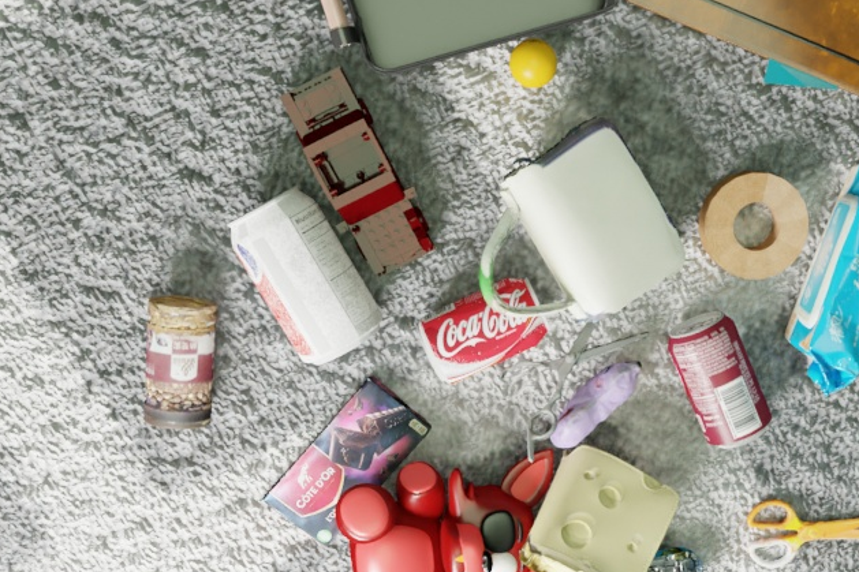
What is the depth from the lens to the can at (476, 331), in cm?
108.6
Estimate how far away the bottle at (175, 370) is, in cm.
106.6
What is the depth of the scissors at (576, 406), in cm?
109.0
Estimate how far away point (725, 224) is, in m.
1.10
